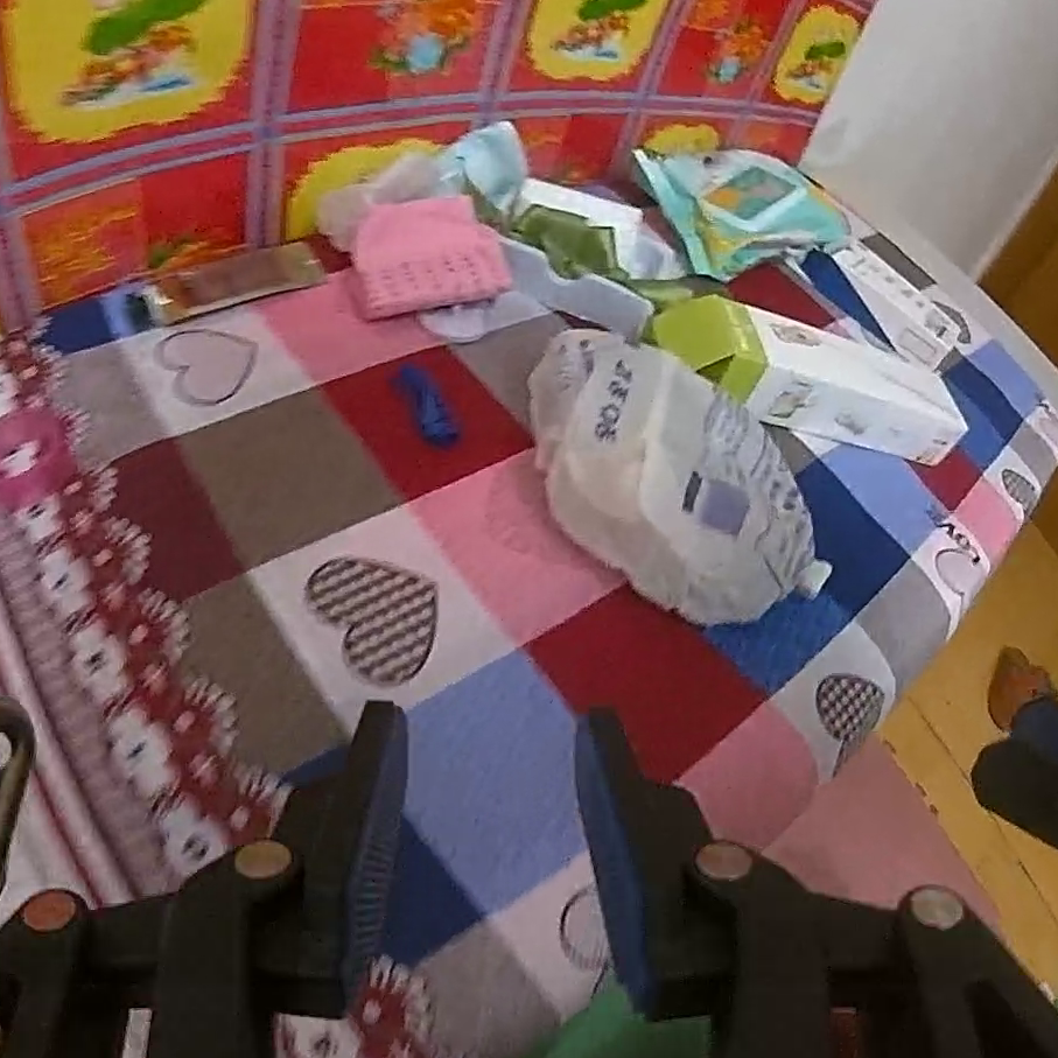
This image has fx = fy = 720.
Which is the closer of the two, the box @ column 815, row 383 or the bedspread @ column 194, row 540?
The bedspread
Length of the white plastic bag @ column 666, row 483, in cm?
15.3 cm
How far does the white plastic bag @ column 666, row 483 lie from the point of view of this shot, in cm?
26.8 cm
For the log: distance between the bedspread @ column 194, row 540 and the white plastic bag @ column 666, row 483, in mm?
187 mm
